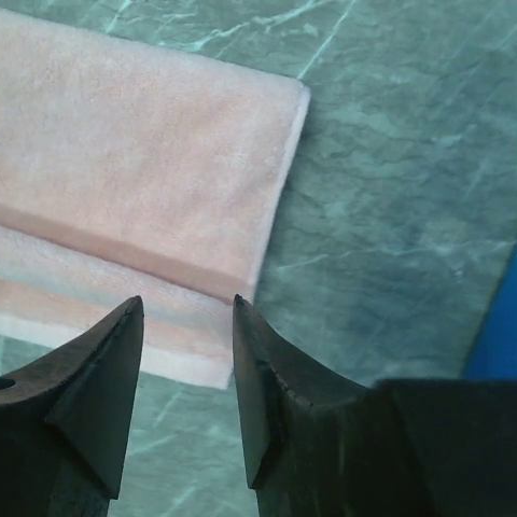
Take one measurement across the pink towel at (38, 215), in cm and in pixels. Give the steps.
True size ≈ 19.1 cm
Opposite edges: (9, 335), (83, 30)
Apparent size = √((83 − 9)² + (335 − 30)²) = 314 px
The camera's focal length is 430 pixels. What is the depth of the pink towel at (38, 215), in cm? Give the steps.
Distance = focal length × true size / apparent size = 430 × 19.1 / 314 = 26.2 cm
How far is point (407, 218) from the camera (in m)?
0.259
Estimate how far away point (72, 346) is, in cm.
10.0
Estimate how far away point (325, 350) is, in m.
0.271
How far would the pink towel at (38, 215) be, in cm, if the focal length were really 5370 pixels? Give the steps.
Distance = focal length × true size / apparent size = 5370 × 19.1 / 314 = 326.6 cm
